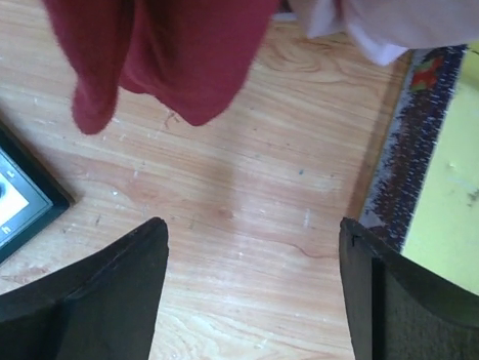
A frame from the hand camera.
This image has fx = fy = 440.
<question>How far off are the gripper fingertips from the hanging red cloth at (168, 21)?</question>
<answer>Approximately 71 millimeters.</answer>
<question>How far off are the gripper fingertips from the gold tray at (414, 123)?</question>
<answer>Approximately 146 millimeters.</answer>
